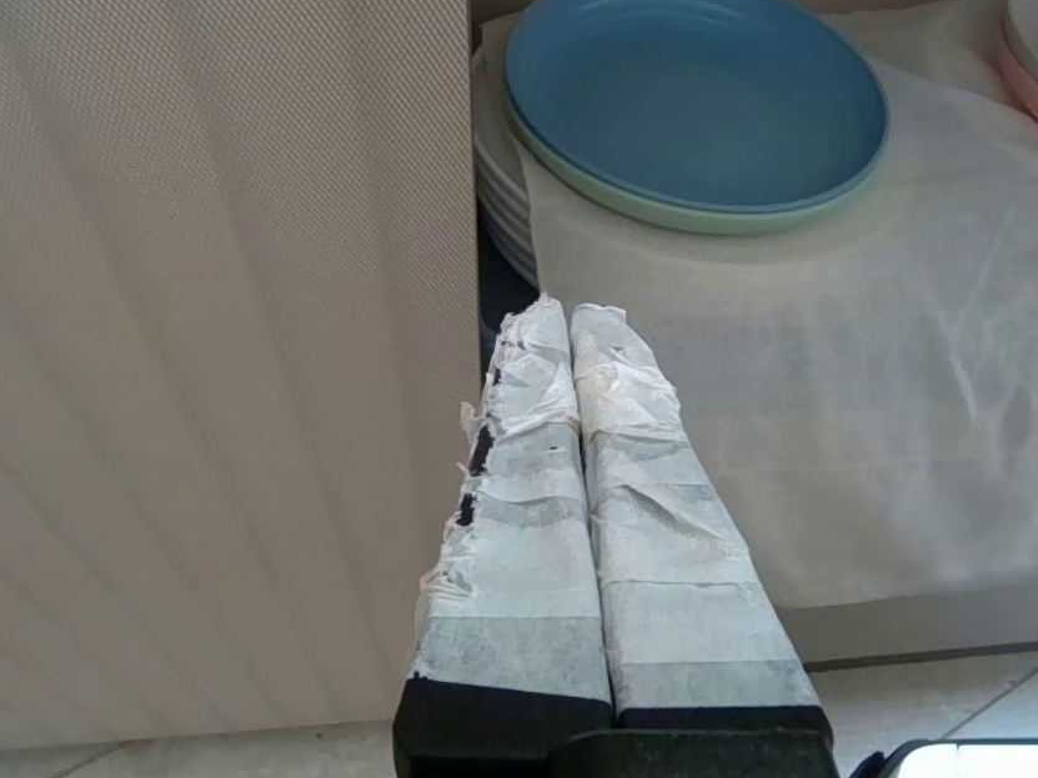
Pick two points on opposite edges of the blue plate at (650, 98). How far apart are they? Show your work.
True size ~ 19.3 cm
Endpoints: (503, 82), (889, 125)
Apparent size = sqrt((889 - 503)**2 + (125 - 82)**2) = 388 px
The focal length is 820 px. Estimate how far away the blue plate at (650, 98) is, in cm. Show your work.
Depth = focal length * true size / apparent size = 820 * 19.3 / 388 = 40.8 cm
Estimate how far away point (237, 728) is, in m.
0.631
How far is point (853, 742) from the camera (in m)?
0.652
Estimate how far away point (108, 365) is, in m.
0.302
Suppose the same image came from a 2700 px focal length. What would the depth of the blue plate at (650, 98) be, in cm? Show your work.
Depth = focal length * true size / apparent size = 2700 * 19.3 / 388 = 134.3 cm
